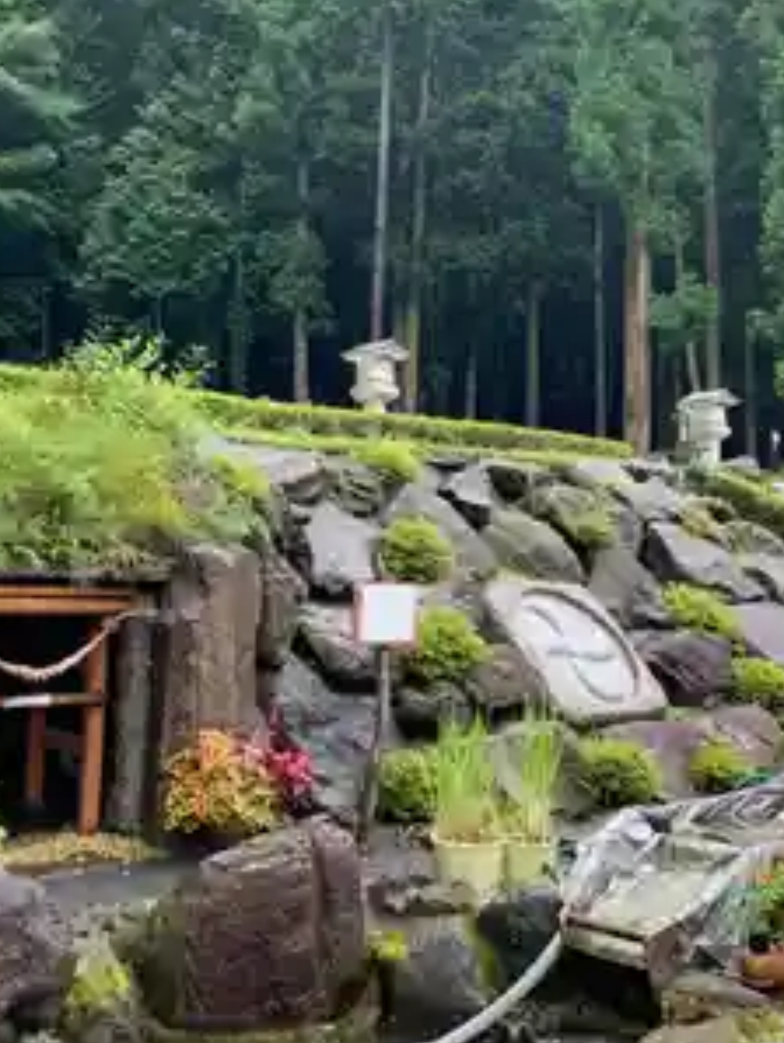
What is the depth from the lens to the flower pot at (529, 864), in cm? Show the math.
Edges: (504, 858), (556, 858)
Physical size parallel to the image plane ≈ 25.6 cm
Size in pixels = 556 − 504 = 52 px
Focal length ≈ 1330 px
Distance from the camera = focal length × physical size / size in pixels = 1330 × 25.6 / 52 = 654.8 cm
